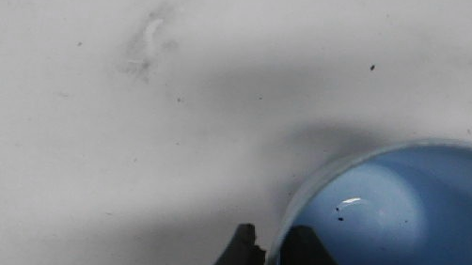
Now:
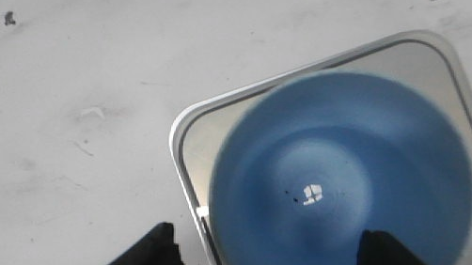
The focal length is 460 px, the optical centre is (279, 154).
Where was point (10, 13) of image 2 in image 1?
out of view
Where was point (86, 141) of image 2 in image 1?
out of view
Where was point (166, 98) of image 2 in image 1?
out of view
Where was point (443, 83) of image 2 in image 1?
out of view
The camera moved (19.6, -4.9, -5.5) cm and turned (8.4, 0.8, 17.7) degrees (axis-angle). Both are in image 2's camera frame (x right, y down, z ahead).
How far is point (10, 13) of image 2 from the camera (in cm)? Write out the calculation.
Match in image 1: out of view, so can't triangulate
Depth by eye ≈ 24.8 cm
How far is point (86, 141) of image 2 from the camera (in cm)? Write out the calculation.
Match in image 1: out of view, so can't triangulate
Depth by eye ≈ 24.3 cm
